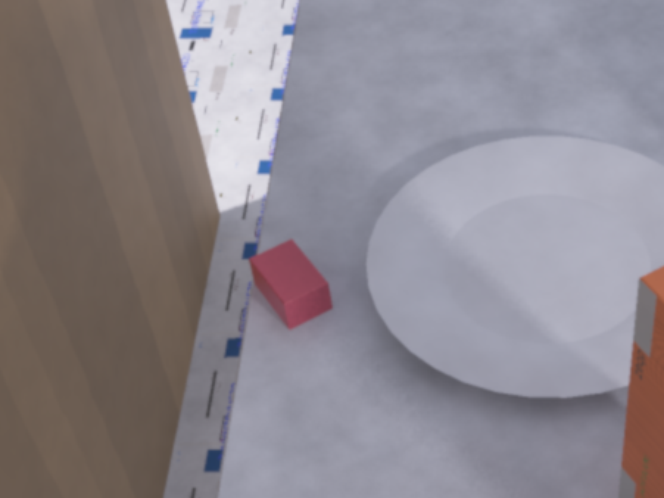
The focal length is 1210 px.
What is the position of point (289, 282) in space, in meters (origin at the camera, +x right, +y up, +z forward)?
(-0.027, -0.021, 0.783)

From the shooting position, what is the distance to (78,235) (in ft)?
4.466

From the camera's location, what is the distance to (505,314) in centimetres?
77.1

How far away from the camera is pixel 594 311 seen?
76.4 cm

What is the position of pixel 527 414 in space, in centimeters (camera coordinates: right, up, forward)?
(11.7, -9.9, 71.9)

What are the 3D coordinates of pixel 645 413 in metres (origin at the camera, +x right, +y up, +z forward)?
(0.147, -0.077, 0.558)

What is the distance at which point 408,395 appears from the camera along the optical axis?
740mm

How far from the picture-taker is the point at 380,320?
2.577ft

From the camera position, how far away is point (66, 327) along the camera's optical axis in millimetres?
1317

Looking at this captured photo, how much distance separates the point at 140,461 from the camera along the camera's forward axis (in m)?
1.562

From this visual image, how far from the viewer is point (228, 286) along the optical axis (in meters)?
1.923

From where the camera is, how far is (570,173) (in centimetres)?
84.9
